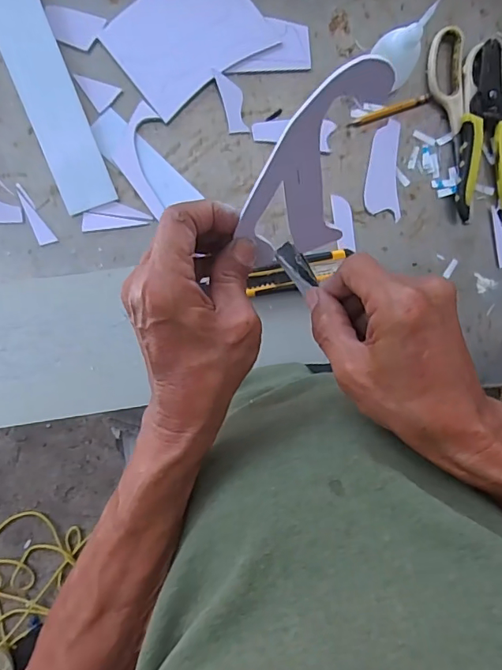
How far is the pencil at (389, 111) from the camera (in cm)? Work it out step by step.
Edge pixels: (347, 126), (430, 96)
True size parallel to the image plane ≈ 9.0 cm
Size in the image = √((430 - 347)² + (126 - 96)²) = 88 px
Focal length ≈ 480 px
Depth = focal length · true size / size in the image = 480 · 9.0 / 88 = 49.1 cm
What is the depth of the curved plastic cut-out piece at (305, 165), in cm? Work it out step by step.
Edge pixels: (369, 54), (301, 252)
True size parallel to the image plane ≈ 11.8 cm
Size in the image = √((369 - 301)² + (252 - 54)²) = 209 px
Depth = focal length · true size / size in the image = 480 · 11.8 / 209 = 27.1 cm
